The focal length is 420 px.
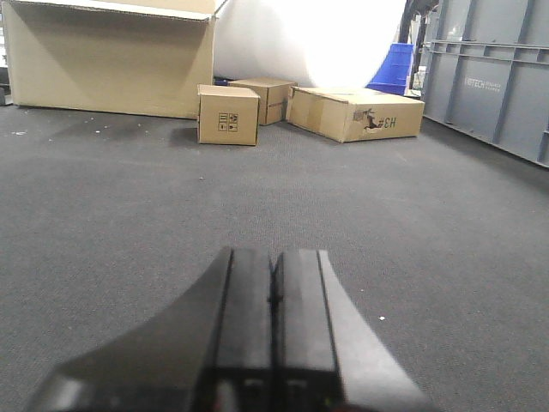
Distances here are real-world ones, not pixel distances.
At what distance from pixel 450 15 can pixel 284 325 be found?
1253 millimetres

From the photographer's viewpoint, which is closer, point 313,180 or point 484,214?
point 484,214

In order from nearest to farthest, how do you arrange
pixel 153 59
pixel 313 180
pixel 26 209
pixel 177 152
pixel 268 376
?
pixel 268 376 < pixel 26 209 < pixel 313 180 < pixel 177 152 < pixel 153 59

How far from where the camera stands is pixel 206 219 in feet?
1.62

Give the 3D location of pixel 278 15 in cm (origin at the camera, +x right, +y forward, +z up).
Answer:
(3.4, 105.3, 42.4)

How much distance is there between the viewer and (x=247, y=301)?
92 millimetres

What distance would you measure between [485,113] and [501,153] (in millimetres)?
115

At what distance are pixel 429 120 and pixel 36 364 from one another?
1.17m

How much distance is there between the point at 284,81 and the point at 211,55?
8.14 inches

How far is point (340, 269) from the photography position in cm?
41.3

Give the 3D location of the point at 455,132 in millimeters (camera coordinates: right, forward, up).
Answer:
(485, 1082, 138)

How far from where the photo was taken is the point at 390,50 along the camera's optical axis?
59.47 inches

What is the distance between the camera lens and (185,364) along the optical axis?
0.07m

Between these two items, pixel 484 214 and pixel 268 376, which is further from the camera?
pixel 484 214

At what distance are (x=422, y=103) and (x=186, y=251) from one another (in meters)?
0.76

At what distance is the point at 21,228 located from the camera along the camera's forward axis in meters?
0.44

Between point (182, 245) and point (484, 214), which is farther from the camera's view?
point (484, 214)

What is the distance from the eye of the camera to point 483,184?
713 mm

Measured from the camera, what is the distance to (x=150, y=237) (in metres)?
0.45

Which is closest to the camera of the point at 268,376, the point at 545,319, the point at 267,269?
the point at 268,376

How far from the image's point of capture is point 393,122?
0.96 meters

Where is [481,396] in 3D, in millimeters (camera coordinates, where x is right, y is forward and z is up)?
(142, 278, -137)

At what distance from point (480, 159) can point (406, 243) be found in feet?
1.60
